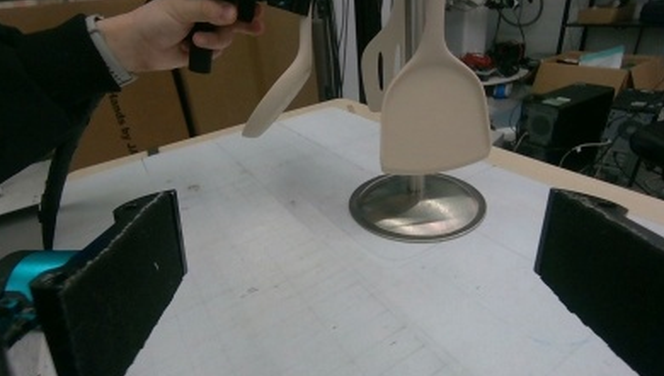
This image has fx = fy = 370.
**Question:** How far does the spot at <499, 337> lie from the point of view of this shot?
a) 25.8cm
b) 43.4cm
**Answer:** a

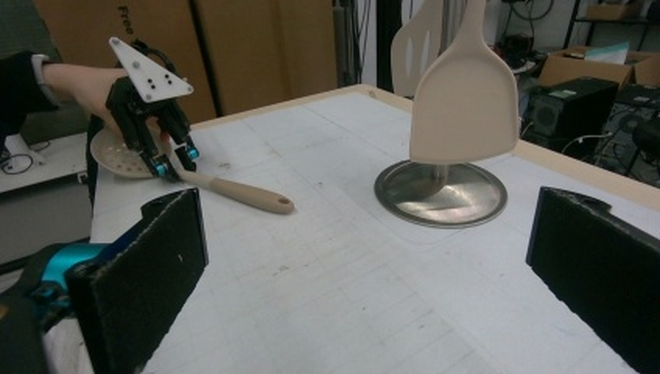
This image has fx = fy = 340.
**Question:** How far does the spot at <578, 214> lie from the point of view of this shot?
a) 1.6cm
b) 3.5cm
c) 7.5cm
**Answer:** c

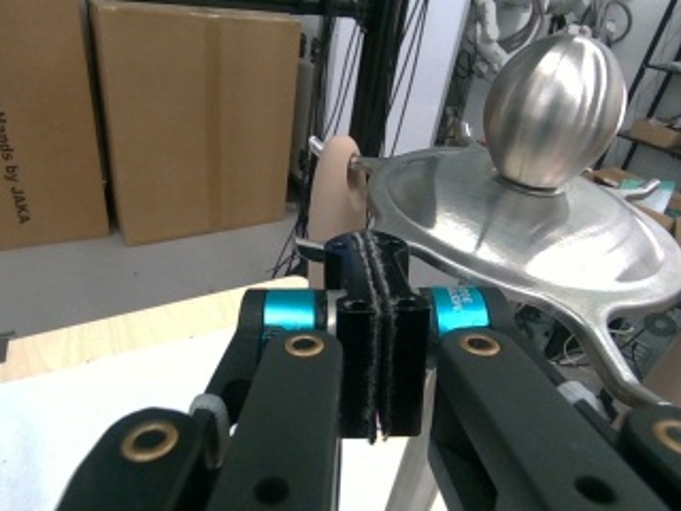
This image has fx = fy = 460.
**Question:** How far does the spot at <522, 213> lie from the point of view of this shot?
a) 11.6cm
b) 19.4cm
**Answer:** a

